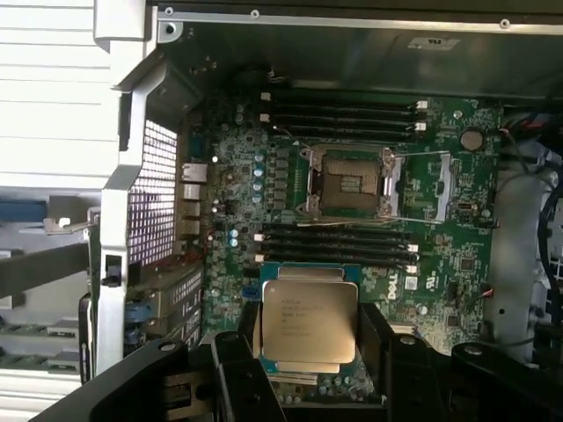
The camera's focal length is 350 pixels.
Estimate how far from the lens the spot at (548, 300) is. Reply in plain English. I'd estimate 339 mm.
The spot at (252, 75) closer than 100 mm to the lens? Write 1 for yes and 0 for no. 0
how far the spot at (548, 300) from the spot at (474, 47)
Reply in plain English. Straight line: 267 mm.
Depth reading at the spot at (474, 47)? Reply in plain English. The camera is 219 mm from the spot at (474, 47).
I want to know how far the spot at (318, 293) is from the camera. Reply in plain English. I'd estimate 136 mm.
